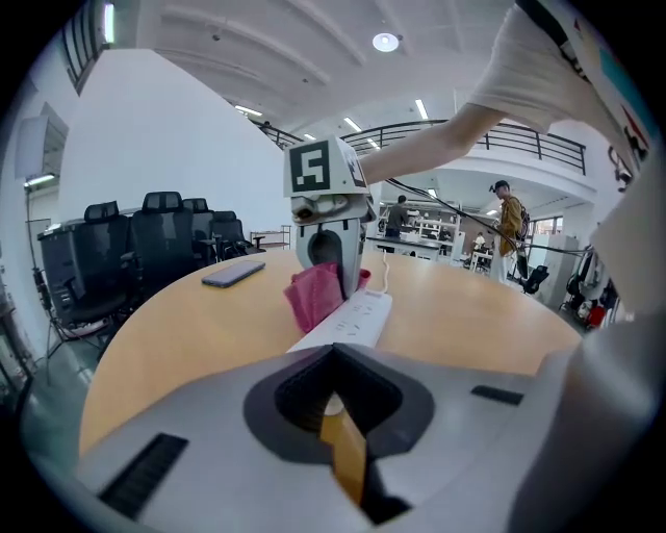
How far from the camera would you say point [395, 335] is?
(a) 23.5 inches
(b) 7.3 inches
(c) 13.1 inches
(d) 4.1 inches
b
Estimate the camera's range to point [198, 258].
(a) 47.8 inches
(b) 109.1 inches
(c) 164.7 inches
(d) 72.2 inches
a
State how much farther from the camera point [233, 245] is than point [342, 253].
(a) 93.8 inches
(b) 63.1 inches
b
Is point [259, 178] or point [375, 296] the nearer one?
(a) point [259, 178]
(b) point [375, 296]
b
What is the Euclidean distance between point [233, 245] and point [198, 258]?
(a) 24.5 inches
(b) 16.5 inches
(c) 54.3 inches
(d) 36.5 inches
a
